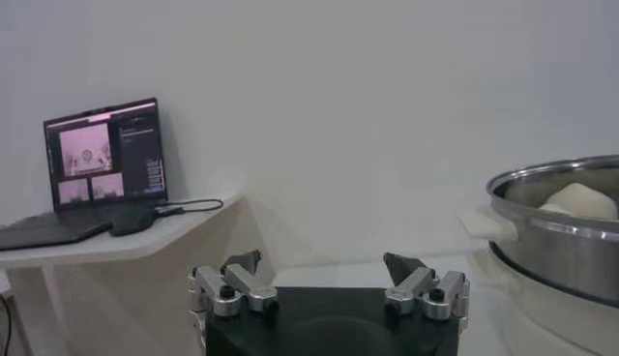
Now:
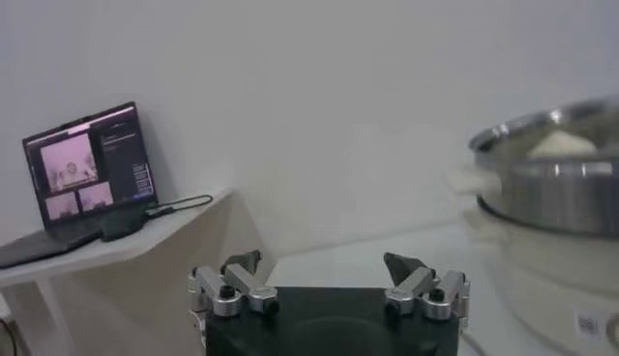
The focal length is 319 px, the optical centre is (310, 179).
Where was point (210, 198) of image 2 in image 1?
[220, 203]
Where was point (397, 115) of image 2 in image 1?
[415, 142]
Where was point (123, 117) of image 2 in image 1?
[143, 112]
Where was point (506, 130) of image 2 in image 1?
[526, 174]
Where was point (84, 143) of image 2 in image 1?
[103, 132]
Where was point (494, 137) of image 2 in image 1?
[513, 180]
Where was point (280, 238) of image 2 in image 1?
[284, 249]
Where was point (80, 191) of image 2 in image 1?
[93, 178]
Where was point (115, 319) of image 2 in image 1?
[111, 308]
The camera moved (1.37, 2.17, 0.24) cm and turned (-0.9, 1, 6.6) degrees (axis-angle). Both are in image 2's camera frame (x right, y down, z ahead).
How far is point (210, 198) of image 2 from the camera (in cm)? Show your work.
Match in image 1: (220, 203)
Lens distortion: small
Without the rotation = (220, 203) rotated by (0.9, -1, -6.6) degrees = (217, 209)
Shift in y = 209 − 198 = 11 px
Pixels from centre = 209 − 179 = 30 px
Depth = (focal length × move down − pixels from centre × move ahead) / shift = (319 × 2.17 − 30 × 0.24) / 11 = (692.23 − 7.2) / 11 = 685.03 / 11 = 62.3 cm
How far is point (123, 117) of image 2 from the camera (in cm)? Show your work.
Match in image 1: (143, 112)
Lens distortion: small
Without the rotation = (143, 112) rotated by (0.9, -1, -6.6) degrees = (128, 126)
Shift in y = 126 − 117 = 9 px, too small to triangulate
Estimated depth ≈ 74.9 cm
